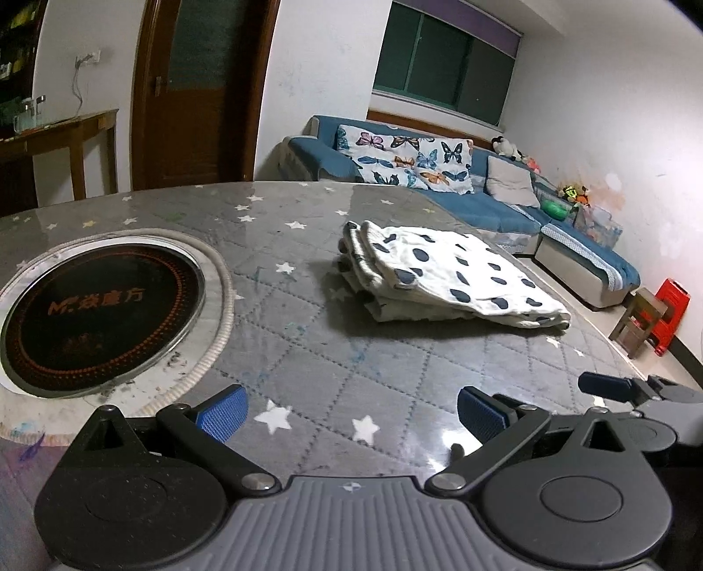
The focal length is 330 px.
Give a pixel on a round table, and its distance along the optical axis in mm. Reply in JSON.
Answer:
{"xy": [396, 365], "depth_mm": 256}

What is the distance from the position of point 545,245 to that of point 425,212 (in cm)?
219.3

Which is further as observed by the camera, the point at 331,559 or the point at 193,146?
the point at 193,146

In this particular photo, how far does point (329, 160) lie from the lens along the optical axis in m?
1.416

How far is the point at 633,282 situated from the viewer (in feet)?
6.160

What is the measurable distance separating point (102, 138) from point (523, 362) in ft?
7.801

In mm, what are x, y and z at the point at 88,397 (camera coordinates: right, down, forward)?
(-187, 62, 169)

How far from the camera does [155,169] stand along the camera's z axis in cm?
186.6

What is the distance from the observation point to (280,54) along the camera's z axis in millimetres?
1578

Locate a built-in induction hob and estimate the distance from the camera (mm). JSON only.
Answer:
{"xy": [99, 308], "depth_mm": 239}

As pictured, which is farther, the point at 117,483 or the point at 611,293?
the point at 611,293

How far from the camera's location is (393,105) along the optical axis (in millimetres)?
2421

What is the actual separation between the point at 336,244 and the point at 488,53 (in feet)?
12.504

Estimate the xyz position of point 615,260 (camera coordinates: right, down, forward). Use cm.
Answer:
(207.3, -38.2, 194.8)

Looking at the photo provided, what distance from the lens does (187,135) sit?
1.848 m

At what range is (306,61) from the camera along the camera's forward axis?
1670 mm

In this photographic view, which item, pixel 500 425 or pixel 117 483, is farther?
pixel 500 425

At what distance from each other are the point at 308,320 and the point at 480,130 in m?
3.509

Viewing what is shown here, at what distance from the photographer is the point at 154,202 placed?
438 millimetres
